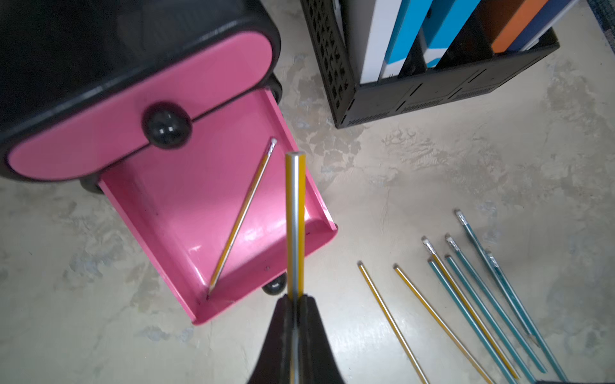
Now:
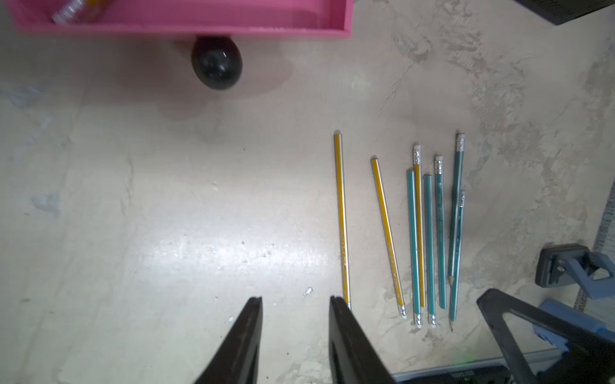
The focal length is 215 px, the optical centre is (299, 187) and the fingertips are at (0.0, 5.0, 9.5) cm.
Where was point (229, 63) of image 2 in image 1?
[281, 280]
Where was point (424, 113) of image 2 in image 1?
[417, 213]
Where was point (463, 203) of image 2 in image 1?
[495, 263]
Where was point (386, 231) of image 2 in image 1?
[435, 318]
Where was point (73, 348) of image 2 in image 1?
out of view
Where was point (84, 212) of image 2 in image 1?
out of view
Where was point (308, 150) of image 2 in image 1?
[344, 285]
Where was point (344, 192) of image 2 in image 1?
[384, 302]
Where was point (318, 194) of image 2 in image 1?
[365, 313]
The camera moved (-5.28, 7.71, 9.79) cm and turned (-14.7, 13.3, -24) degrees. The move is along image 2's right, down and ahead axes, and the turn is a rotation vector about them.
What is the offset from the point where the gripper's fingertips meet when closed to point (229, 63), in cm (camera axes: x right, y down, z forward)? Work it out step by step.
Same point in image 1: (281, 280)
Lens distortion: small, but non-square pixels can throw off triangulation
Estimated depth ≈ 12.9 cm
Right of the camera ≈ -4.2 cm
Down from the camera ≈ -7.0 cm
Offset = (right, down, depth) - fingertips = (-4.2, -7.0, 12.9) - (0.0, 5.0, 9.5) = (-4.2, -12.0, 3.4) cm
Is that point where the fingertips would close? no
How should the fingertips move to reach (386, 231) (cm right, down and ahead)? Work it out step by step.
Same point in image 1: (435, 318)
Lens distortion: small, but non-square pixels can throw off triangulation
Estimated depth ≈ 23.3 cm
Right of the camera ≈ 9.5 cm
Down from the camera ≈ 4.4 cm
Offset = (right, down, depth) - fingertips = (9.5, 4.4, 23.3) - (0.0, 5.0, 9.5) = (9.5, -0.6, 13.8) cm
Is that point where the fingertips would close? no
